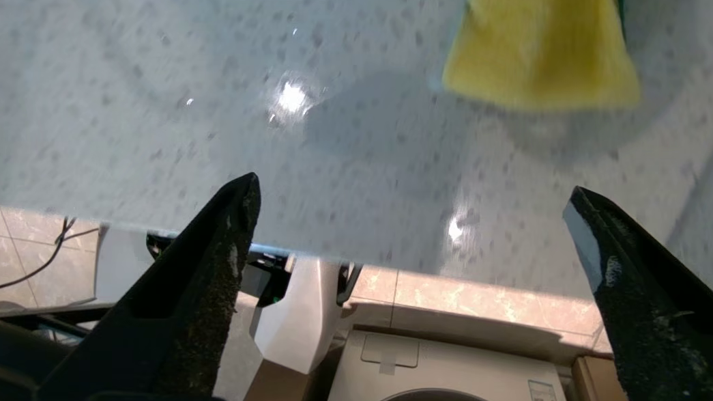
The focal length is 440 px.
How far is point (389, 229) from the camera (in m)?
0.169
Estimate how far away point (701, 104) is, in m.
0.133
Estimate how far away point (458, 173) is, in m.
0.155
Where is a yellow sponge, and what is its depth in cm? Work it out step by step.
Pixel: (540, 41)
Endpoints: (454, 38), (624, 38)
Size in pixels = 624 - 454 = 170 px
Actual size ≈ 4.4 cm
Distance = focal length * actual size / size in pixels = 440 * 4.4 / 170 = 11.4 cm
